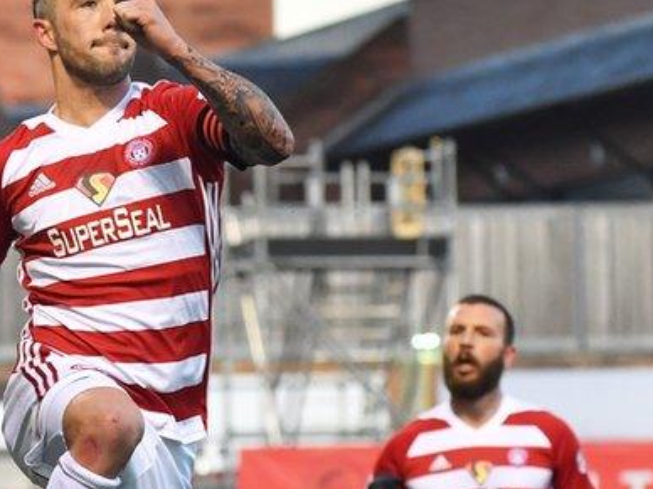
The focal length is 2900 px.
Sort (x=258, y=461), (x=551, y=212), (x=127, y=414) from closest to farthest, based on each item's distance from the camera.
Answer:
(x=127, y=414) → (x=258, y=461) → (x=551, y=212)

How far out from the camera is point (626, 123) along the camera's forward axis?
37871 mm

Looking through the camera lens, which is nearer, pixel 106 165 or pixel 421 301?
pixel 106 165

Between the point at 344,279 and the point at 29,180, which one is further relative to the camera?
the point at 344,279

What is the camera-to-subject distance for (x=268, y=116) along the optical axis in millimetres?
7097

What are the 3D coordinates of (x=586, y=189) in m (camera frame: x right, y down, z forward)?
(3.67, -0.78, 40.81)

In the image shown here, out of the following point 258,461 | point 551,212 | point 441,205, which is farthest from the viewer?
point 551,212

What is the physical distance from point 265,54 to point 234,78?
133ft

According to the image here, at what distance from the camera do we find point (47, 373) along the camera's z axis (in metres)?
7.32

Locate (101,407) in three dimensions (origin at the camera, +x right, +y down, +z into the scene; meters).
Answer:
(-0.55, 0.40, 7.06)

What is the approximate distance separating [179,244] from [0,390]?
24.7m

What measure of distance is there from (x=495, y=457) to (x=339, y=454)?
6634 mm

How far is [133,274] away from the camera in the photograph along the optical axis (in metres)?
7.32

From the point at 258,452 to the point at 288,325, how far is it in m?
13.4

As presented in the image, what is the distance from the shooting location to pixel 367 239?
29544 millimetres

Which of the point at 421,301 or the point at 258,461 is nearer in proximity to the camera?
the point at 258,461

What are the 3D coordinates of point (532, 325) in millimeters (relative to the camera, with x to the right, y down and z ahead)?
(2617, 1026, 36741)

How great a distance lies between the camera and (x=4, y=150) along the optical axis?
24.6ft

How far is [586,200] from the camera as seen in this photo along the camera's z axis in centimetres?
4119

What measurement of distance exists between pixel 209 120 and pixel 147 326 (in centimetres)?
55

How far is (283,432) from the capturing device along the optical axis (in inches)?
1201

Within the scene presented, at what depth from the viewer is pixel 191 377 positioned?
292 inches

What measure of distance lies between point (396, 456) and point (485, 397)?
44 centimetres
